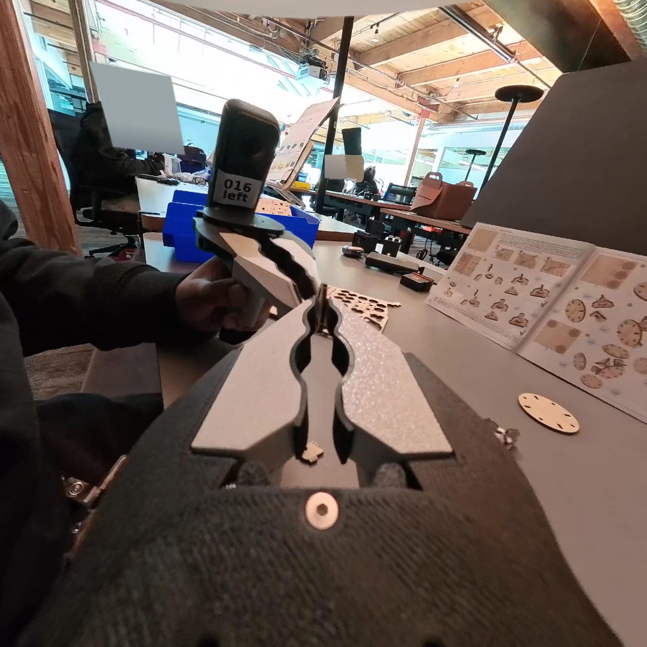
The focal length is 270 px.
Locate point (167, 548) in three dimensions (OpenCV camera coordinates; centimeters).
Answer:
(-2.6, 3.7, 4.5)

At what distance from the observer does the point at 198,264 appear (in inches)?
20.23

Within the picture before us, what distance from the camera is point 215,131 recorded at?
490.7 centimetres

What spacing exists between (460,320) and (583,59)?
4.849 metres

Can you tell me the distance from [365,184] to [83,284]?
10.785 ft

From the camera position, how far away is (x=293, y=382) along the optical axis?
0.082m

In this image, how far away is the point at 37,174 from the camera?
4.272 ft

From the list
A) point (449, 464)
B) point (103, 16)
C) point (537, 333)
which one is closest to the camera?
point (449, 464)

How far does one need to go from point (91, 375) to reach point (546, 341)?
116.2 centimetres

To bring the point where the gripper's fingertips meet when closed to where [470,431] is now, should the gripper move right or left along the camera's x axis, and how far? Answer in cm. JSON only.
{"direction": "right", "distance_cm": 3.7}

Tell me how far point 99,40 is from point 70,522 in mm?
6952

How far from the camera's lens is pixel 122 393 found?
847mm

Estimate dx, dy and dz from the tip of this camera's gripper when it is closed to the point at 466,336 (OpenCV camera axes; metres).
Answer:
(0.221, 0.035, 0.267)

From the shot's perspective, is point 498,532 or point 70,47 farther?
point 70,47

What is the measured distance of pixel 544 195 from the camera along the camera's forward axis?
430mm

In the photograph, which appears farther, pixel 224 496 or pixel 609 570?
pixel 609 570

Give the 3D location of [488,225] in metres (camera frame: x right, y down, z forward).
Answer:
(0.286, -0.170, 0.470)

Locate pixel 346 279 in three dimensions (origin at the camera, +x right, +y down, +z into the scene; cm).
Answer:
(4.9, -9.5, 57.9)

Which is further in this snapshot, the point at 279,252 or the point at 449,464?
the point at 279,252

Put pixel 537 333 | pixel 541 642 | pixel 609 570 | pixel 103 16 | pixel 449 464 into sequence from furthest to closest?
pixel 103 16
pixel 537 333
pixel 609 570
pixel 449 464
pixel 541 642

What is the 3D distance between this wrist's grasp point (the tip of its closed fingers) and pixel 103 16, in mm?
7015

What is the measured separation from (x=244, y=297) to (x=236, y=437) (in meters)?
0.157

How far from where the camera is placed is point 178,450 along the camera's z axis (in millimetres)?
64

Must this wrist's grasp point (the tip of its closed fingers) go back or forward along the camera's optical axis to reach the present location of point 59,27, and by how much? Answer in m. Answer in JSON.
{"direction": "forward", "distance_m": 4.009}

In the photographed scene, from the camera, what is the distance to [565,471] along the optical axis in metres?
0.221

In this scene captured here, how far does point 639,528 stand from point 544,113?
59.7cm

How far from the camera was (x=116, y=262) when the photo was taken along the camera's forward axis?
282 millimetres
